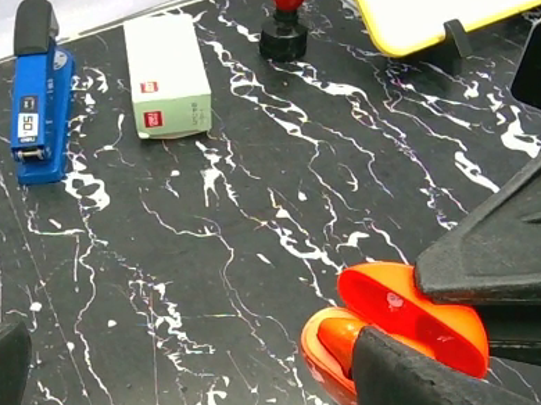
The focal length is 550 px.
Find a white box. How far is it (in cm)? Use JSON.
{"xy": [168, 76], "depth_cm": 39.0}
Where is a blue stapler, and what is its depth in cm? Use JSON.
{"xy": [45, 67], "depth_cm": 38.9}
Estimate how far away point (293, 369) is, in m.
0.300
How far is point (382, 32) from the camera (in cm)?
41.0
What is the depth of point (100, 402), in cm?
29.2
